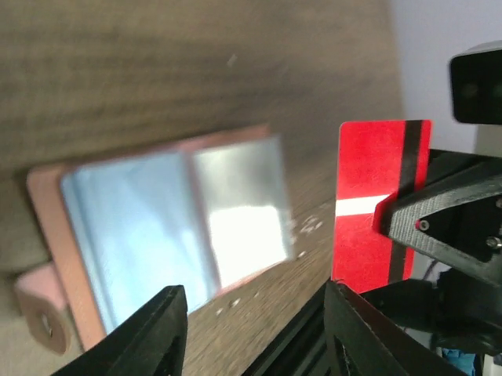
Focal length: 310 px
> how far to the red card from the fingertips
I need it in centimetres. Just the number.
8.9
